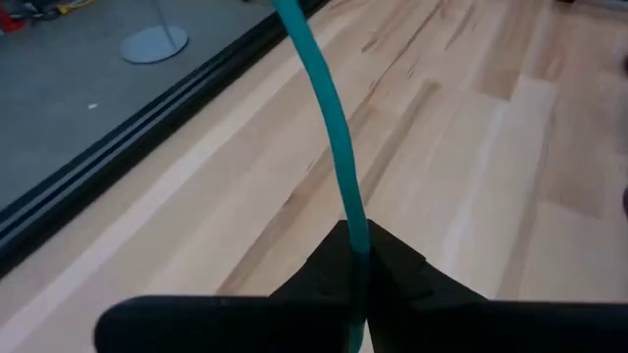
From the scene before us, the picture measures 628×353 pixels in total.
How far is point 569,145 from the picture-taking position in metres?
0.284

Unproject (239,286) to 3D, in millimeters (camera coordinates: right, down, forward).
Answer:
(-53, 74, 218)

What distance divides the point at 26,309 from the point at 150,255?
83 mm

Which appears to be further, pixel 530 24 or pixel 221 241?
pixel 530 24

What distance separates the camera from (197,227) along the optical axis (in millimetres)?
246

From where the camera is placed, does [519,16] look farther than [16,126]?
No

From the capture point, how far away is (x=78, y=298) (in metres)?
0.216

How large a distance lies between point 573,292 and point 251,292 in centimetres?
21.4

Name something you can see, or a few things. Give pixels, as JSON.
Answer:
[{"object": "thin teal cord", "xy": [329, 117]}]

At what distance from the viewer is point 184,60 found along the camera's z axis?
181.8 centimetres

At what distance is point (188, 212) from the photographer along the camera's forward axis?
0.836ft

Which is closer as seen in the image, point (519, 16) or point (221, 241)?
point (221, 241)

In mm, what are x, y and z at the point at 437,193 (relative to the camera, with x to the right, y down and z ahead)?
(98, 11, 258)

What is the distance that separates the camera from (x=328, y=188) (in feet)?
0.868

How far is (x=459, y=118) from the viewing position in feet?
1.016

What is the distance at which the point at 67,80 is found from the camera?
1729 mm

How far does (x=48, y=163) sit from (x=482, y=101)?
5.552 ft

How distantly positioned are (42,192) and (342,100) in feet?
0.904
